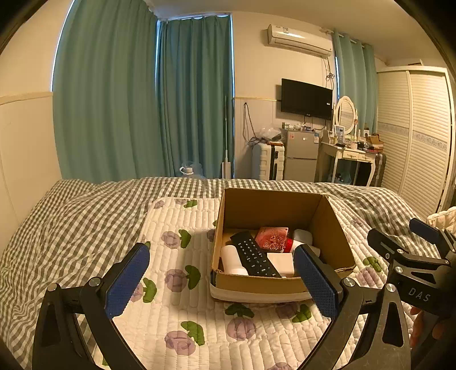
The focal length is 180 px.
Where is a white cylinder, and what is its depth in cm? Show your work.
Location: (232, 259)
Edge pixels: (223, 266), (239, 258)
Apparent size = √((239 − 223)² + (266 − 258)²) = 18 px
Physical size ≈ 3.1 cm
Distance from the camera = focal length × physical size / apparent size = 180 × 3.1 / 18 = 31.0 cm
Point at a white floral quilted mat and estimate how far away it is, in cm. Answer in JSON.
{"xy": [171, 256], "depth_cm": 31.5}
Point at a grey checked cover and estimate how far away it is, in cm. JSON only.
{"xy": [71, 216], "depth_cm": 28.7}
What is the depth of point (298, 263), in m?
0.098
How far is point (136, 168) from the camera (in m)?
1.436
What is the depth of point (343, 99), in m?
1.626
